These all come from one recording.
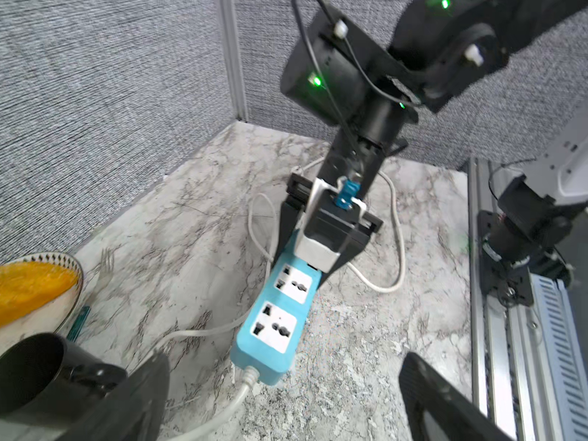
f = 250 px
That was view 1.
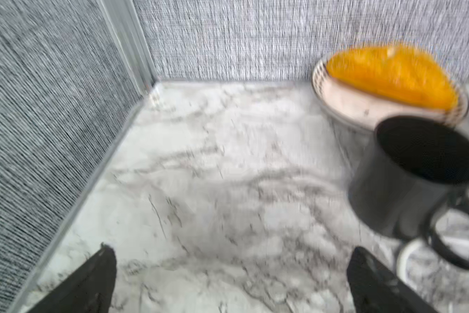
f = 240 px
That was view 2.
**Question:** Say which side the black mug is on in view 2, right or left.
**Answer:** Right.

